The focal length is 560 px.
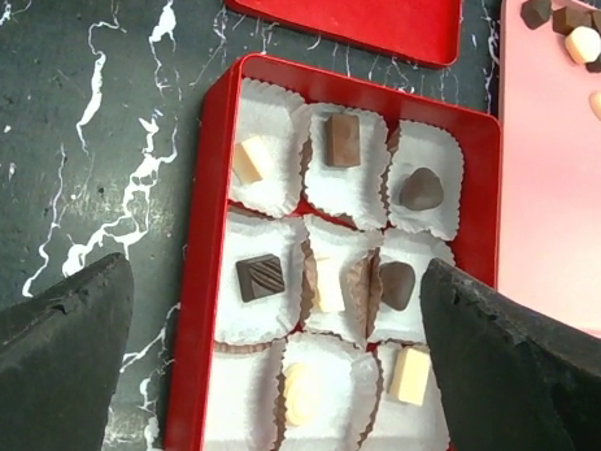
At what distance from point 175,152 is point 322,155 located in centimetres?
10.2

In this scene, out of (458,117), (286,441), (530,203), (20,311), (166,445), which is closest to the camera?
(20,311)

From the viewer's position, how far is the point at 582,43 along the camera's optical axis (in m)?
0.51

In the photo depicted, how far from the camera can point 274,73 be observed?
0.35 metres

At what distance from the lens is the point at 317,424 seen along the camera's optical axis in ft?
1.24

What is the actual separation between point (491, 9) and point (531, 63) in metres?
0.06

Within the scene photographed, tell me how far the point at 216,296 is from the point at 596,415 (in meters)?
0.24

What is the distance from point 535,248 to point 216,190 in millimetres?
299

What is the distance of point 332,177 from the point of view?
15.58 inches

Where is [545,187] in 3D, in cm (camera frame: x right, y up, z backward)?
(21.4, 3.3, -49.4)

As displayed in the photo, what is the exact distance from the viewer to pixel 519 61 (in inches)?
19.48

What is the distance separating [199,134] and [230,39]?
0.236ft

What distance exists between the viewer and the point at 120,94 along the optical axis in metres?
0.34

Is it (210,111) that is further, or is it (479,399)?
(210,111)

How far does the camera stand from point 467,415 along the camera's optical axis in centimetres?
11.7

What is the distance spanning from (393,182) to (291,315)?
4.78 inches

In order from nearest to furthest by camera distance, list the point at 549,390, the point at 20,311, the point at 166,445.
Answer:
the point at 549,390 → the point at 20,311 → the point at 166,445

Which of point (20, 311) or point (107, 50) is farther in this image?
point (107, 50)

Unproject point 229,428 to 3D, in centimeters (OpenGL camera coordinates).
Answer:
(-4.5, -12.6, -35.4)

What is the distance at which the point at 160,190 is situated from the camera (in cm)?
35.1

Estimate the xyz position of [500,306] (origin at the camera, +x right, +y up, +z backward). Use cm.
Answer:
(3.7, -1.5, -10.7)

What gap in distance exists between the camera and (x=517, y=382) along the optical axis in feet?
0.30

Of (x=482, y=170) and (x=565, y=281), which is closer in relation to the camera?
(x=482, y=170)
